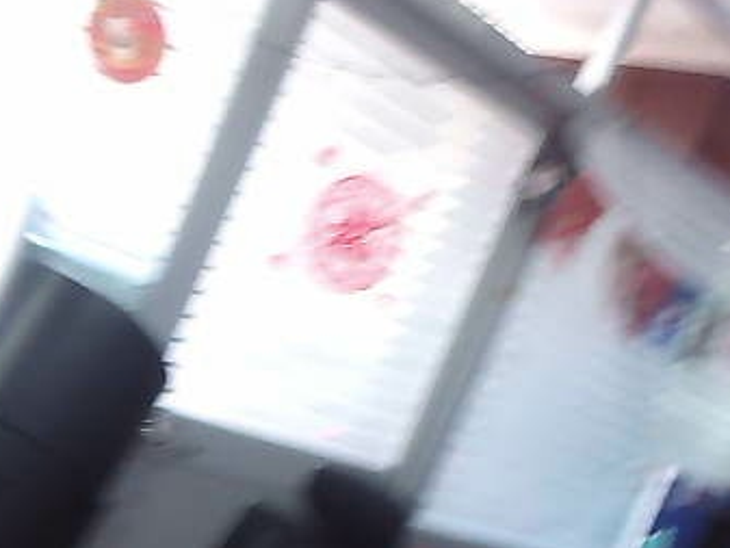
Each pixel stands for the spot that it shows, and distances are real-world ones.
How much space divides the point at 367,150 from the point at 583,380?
2.682 feet

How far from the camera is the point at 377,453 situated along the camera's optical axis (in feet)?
7.152

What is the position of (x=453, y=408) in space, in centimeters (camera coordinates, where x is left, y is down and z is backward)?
(-20.4, 30.7, -223.2)

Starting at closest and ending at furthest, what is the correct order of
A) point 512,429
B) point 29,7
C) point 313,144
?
point 29,7 → point 313,144 → point 512,429

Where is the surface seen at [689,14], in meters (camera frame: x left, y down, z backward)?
(-0.757, -0.601, -2.376)

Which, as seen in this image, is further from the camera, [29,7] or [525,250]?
[525,250]

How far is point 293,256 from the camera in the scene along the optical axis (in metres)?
1.997

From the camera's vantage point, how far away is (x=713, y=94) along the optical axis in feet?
9.023

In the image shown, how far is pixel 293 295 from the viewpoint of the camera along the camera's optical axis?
2.012m

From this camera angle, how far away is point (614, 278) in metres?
2.352

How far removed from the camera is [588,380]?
239.4 cm

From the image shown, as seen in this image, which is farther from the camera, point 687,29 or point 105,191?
point 687,29

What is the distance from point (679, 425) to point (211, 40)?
61.32 inches

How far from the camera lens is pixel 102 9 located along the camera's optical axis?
1726 millimetres

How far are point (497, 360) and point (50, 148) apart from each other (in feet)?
3.540

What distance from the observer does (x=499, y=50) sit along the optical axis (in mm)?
2075

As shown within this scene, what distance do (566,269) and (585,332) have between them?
0.178m

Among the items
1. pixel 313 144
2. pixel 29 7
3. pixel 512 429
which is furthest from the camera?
pixel 512 429

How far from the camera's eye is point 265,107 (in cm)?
189.8

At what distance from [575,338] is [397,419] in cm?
48.8

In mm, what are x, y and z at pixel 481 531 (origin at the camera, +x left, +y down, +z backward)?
(-285, 627, -2346)

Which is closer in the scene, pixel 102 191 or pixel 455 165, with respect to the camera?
pixel 102 191

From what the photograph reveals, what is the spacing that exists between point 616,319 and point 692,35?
810 millimetres
